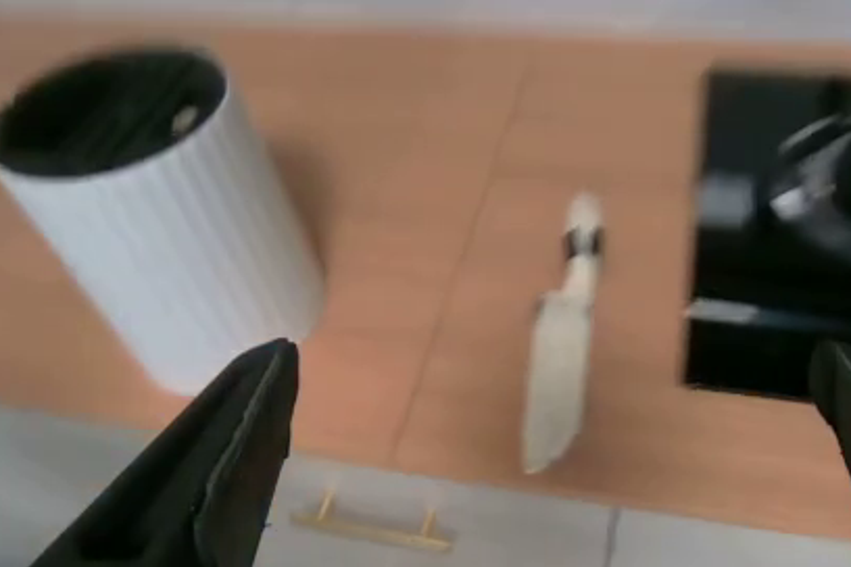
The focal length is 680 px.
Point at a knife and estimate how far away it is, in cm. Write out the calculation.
Position in the image: (560, 353)
Edges: (535, 330), (589, 336)
Size in pixels = √((589 - 535)² + (336 - 330)²) = 54 px
Actual size ≈ 4.0 cm
Depth = focal length × actual size / size in pixels = 680 × 4.0 / 54 = 50.4 cm
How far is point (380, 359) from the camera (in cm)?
50.7
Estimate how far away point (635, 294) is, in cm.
52.6
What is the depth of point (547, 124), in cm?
64.6
